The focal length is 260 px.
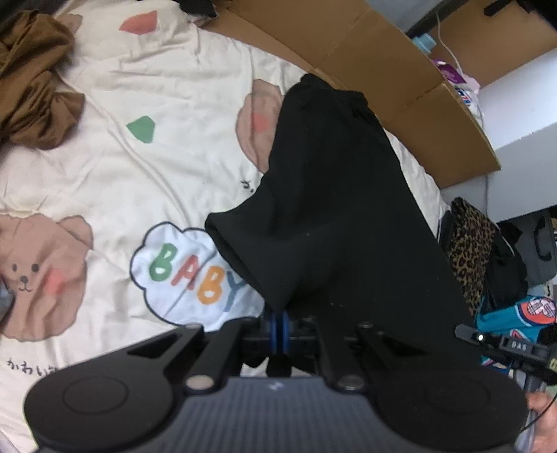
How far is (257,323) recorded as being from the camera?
10.3 centimetres

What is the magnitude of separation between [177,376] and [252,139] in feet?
1.142

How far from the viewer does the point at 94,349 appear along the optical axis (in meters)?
0.209

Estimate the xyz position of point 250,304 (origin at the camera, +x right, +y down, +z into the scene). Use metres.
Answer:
(-0.035, 0.076, 0.305)

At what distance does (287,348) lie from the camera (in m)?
0.095

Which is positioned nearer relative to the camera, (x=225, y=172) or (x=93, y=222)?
(x=93, y=222)

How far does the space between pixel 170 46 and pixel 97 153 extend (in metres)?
0.191

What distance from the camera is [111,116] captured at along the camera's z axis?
0.808 ft

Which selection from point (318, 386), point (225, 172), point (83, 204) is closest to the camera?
point (318, 386)

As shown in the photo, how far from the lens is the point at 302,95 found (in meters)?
0.409

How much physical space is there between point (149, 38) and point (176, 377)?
1.326 feet

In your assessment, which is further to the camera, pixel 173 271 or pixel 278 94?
pixel 278 94

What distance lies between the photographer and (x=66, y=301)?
204mm

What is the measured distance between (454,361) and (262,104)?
421 millimetres

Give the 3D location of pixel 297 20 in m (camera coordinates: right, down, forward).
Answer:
(0.036, -0.454, 0.388)

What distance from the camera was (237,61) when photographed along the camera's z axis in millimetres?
358

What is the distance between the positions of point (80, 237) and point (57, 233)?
0.101 ft

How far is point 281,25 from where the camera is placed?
16.06 inches

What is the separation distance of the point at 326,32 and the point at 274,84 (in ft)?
0.558

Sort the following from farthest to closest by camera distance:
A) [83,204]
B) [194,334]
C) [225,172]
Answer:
[225,172]
[83,204]
[194,334]

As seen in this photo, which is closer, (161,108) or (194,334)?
(194,334)

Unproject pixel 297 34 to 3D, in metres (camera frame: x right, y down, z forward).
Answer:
(0.037, -0.436, 0.415)

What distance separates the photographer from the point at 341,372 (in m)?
0.060
